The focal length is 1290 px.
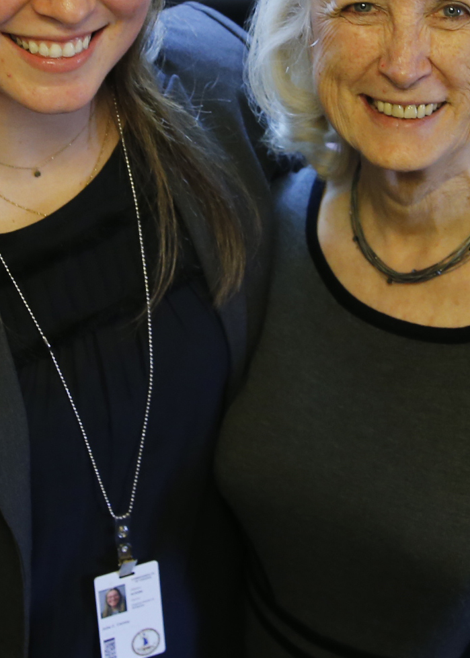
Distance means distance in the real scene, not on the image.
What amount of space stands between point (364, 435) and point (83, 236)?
33 centimetres

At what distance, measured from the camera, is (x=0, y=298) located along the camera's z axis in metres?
1.19

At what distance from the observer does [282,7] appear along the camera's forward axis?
4.21 ft

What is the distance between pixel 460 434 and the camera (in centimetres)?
121

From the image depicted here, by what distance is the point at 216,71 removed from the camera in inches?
55.1

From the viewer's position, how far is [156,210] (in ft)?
4.10

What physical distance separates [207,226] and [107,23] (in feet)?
0.82

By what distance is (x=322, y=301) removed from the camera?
1289mm

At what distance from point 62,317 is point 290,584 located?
37 centimetres

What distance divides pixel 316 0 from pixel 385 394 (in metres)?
0.38

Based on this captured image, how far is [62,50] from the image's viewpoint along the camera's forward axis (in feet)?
3.50

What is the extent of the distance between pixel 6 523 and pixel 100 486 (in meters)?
0.10

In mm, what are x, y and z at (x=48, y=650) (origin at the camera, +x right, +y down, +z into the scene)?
(-182, 310, 1295)

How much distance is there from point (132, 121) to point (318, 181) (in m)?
0.24

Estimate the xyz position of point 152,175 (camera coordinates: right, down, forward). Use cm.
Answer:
(-8, -15, 125)

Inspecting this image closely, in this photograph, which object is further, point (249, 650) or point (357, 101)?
point (249, 650)

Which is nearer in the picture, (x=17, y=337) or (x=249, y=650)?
(x=17, y=337)

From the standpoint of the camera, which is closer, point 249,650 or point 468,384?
point 468,384

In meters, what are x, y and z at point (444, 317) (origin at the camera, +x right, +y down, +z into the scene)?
(0.20, -0.01, 1.23)

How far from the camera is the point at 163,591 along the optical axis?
1333 millimetres

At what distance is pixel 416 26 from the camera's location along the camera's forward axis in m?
1.12
